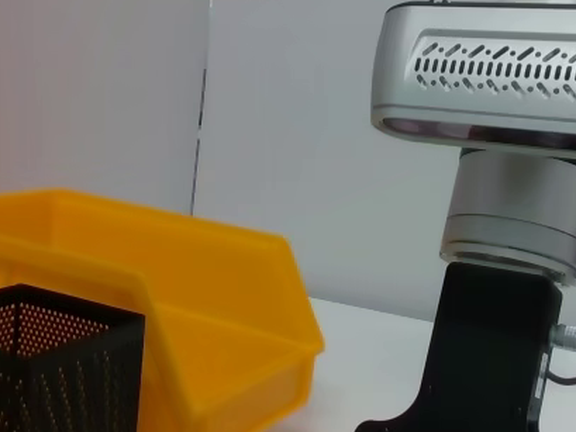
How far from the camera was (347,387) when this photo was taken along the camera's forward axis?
619 mm

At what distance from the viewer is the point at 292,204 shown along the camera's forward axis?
875 mm

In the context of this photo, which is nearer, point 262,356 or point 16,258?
point 16,258

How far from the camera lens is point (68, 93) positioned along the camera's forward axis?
26.64 inches

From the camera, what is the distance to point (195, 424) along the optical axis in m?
0.40

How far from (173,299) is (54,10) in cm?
24.5

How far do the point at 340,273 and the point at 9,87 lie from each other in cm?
38.5

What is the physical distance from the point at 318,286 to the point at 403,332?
0.14 metres

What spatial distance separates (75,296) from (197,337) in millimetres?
129

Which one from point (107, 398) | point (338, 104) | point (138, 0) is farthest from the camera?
point (338, 104)

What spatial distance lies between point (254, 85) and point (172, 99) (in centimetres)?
8.7

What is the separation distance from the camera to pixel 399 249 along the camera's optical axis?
2.775 feet

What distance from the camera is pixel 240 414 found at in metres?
0.44

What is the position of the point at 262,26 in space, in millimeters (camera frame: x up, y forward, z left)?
(189, 858, 25)

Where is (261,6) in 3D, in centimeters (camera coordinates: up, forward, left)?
(20.8, 85.5, 2.6)

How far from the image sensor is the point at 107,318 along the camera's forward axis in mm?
381

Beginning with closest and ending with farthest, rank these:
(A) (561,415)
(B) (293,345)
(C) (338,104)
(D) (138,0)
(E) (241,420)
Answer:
(E) (241,420) → (B) (293,345) → (A) (561,415) → (D) (138,0) → (C) (338,104)

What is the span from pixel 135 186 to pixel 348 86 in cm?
22.7

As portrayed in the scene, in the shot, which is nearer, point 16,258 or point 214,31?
point 16,258

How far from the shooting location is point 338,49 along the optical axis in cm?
83.7

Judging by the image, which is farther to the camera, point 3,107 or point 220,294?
point 3,107

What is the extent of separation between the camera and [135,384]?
373mm

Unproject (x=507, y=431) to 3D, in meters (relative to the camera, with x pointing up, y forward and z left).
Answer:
(-0.075, 0.296, -0.076)
